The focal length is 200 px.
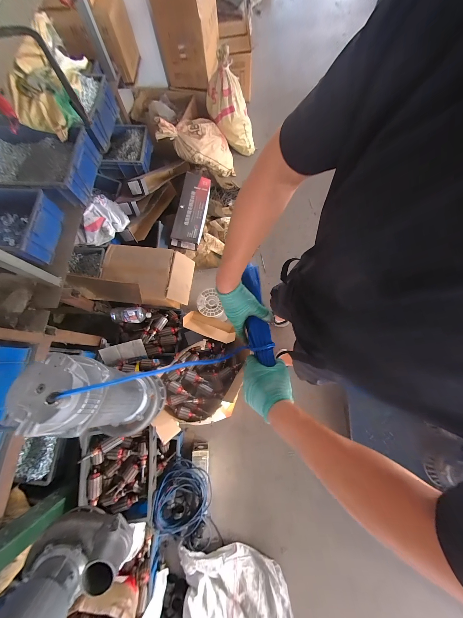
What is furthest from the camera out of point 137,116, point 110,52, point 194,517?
point 137,116

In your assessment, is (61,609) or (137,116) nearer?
(61,609)

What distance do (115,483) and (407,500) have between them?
48.03 inches

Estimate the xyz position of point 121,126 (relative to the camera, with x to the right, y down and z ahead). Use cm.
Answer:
(-82.0, -135.9, 151.8)

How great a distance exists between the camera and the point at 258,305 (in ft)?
1.449

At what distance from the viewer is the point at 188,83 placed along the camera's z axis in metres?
1.643

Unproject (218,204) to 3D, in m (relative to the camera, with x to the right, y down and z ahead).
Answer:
(-0.098, -0.806, 1.571)

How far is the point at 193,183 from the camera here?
149.8 centimetres

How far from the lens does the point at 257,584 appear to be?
3.410 ft

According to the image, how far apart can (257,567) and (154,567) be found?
0.555 metres

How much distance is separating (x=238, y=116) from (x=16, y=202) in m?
1.557

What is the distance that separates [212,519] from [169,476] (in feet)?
1.315

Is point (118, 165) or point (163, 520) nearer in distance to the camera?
point (163, 520)

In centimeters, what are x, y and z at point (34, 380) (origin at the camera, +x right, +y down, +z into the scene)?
(-31.6, 11.5, 32.7)

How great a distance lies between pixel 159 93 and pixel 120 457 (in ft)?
8.693

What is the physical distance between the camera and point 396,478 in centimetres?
26.4

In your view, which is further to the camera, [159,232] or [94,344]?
[159,232]

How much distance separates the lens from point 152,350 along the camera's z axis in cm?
124.7

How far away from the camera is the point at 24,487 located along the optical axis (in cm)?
96.1

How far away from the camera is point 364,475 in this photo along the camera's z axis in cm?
27.2

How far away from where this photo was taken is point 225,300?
0.434 metres

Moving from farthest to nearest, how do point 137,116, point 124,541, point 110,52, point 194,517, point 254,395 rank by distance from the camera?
1. point 137,116
2. point 110,52
3. point 194,517
4. point 124,541
5. point 254,395

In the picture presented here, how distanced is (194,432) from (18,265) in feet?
3.964
